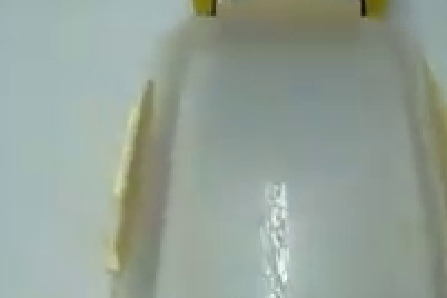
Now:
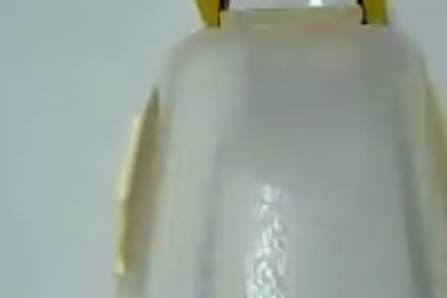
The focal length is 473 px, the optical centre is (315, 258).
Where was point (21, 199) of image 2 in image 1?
out of view
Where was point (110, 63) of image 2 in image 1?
out of view
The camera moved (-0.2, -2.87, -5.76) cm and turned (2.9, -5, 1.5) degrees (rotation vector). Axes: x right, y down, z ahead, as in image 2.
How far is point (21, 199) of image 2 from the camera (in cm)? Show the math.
In image 1: out of view, so can't triangulate
Estimated depth ~ 25.8 cm
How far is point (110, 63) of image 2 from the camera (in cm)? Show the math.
In image 1: out of view, so can't triangulate
Estimated depth ~ 30.7 cm
